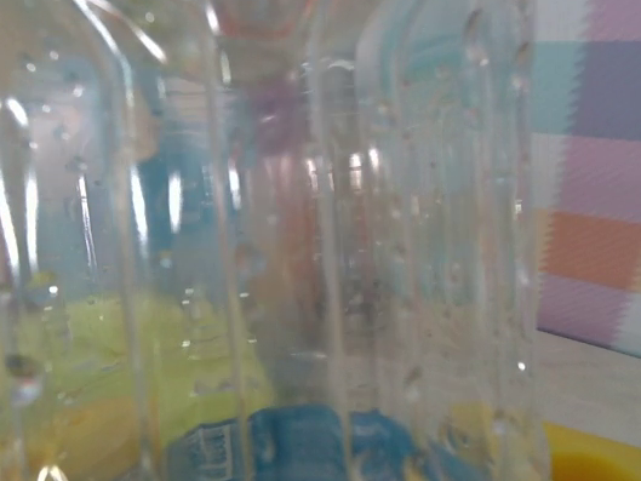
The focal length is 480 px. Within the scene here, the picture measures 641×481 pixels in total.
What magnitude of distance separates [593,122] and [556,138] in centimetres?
3.4

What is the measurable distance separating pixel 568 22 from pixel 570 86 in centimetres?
5.6

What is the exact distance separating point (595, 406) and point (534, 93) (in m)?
0.331

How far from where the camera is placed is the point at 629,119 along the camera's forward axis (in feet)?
1.432

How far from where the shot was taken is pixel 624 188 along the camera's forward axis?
1.552ft

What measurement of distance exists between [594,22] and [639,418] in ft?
1.266

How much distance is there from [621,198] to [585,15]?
0.178 metres

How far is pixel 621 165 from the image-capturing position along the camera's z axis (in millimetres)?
463

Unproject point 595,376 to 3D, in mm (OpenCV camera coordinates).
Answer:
(305, 151, 544)

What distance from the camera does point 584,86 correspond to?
43.9cm

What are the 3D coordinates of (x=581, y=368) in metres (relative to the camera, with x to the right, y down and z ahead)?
(0.294, 0.146, 0.554)

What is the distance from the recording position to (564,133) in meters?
0.471

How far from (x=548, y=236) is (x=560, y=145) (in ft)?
0.364

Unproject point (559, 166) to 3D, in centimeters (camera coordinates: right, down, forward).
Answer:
(23.9, -7.4, 49.2)

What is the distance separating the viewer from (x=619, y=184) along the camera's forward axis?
1.553 ft

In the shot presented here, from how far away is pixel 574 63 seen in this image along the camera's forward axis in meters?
0.432

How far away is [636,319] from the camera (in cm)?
54.6

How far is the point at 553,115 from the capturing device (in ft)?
1.530
